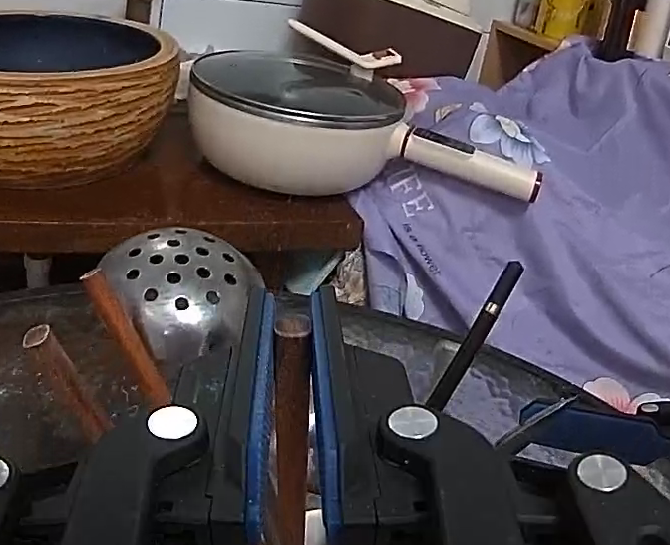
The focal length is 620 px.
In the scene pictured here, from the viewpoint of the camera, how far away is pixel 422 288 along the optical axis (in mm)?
760

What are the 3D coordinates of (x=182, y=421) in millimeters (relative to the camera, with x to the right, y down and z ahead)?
(-20, 21, 80)

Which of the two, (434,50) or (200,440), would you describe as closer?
(200,440)

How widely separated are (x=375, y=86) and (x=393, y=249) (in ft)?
0.73

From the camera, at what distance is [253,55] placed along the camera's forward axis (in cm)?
81.7

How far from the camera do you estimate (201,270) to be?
223 mm

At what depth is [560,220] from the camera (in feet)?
2.42

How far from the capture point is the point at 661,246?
755 millimetres

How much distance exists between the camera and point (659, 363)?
0.66m

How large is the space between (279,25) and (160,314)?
0.94 m

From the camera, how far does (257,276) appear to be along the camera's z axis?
9.51 inches

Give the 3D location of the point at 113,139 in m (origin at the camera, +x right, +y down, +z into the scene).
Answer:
(-0.247, -0.143, 0.638)

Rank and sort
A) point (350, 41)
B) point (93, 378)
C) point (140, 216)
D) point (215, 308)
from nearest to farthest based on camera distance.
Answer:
point (215, 308) < point (93, 378) < point (140, 216) < point (350, 41)

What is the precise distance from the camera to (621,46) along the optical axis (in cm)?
93.9

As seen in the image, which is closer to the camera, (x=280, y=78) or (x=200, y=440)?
(x=200, y=440)

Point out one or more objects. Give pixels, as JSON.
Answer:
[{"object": "wooden utensil handle", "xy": [293, 472]}]

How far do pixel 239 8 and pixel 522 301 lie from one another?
68.1 centimetres

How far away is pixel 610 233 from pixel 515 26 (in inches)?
23.74
